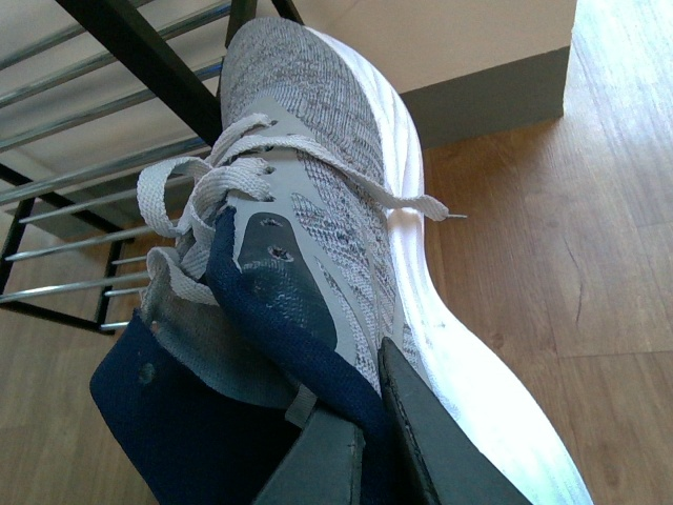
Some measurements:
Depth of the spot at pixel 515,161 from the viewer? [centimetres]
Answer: 59.4 centimetres.
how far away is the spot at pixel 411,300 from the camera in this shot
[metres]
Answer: 0.139 metres.
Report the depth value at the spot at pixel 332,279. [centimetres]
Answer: 9.4 centimetres.
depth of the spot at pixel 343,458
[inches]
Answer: 2.4 inches.
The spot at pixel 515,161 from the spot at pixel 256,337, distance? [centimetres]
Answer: 60.3 centimetres.
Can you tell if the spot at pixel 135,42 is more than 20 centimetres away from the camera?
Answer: Yes.
